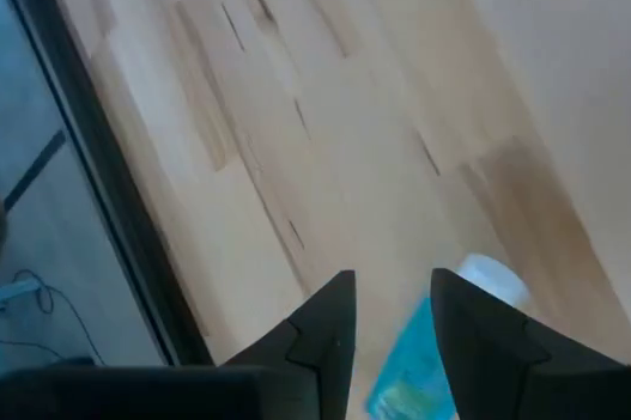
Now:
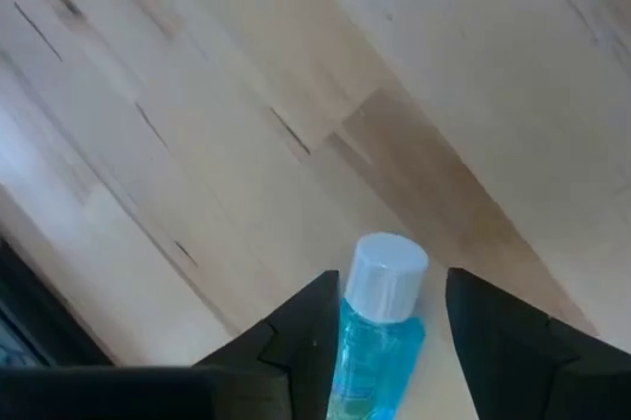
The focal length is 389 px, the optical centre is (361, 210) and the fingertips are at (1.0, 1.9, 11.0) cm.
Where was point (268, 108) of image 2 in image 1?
[415, 131]
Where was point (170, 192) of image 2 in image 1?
[300, 177]
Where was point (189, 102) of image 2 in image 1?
[344, 109]
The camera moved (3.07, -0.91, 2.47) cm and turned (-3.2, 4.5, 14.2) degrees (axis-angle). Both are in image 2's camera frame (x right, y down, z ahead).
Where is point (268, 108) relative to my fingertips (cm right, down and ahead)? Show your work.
In image 1: (415, 131)
Lens distortion: small
With the camera's turn undone = (415, 131) rotated by (3.2, -4.5, -14.2) degrees = (361, 102)
Shift in x = 361 − 268 = 93 px
Pixels from centre = 361 − 361 = 0 px
Depth = (focal length × move right − pixels from centre × move ahead) ÷ shift = (389 × 3.07 − 0 × 2.47) ÷ 93 = (1194.23 − 0) ÷ 93 = 1194.23 ÷ 93 = 12.8 cm
Right of the camera = (x − centre x) × depth ÷ focal length = (268 − 361) × 12.8 ÷ 389 = -3.1 cm
Down from the camera = (y − centre y) × depth ÷ focal length = (108 − 210) × 12.8 ÷ 389 = -3.4 cm
From the fingertips = (right, down, depth) − fingertips = (-3.1, -3.4, 12.8) − (1.0, 1.9, 11.0) = (-4.1, -5.3, 1.8) cm
Would the fingertips close on that exact spot? no
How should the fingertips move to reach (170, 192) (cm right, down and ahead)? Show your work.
In image 1: (300, 177)
Lens distortion: small
With the camera's turn undone = (300, 177) rotated by (3.2, -4.5, -14.2) degrees = (259, 175)
Shift in x = 259 − 170 = 89 px
Pixels from centre = 259 − 361 = -102 px
Depth = (focal length × move right − pixels from centre × move ahead) ÷ shift = (389 × 3.07 − (-102) × 2.47) ÷ 89 = (1194.23 − (-251.94)) ÷ 89 = 1446.17 ÷ 89 = 16.2 cm
Right of the camera = (x − centre x) × depth ÷ focal length = (170 − 361) × 16.2 ÷ 389 = -8.0 cm
Down from the camera = (y − centre y) × depth ÷ focal length = (192 − 210) × 16.2 ÷ 389 = -0.7 cm
From the fingertips = (right, down, depth) − fingertips = (-8.0, -0.7, 16.2) − (1.0, 1.9, 11.0) = (-9.0, -2.6, 5.2) cm
Would the fingertips close on that exact spot? no
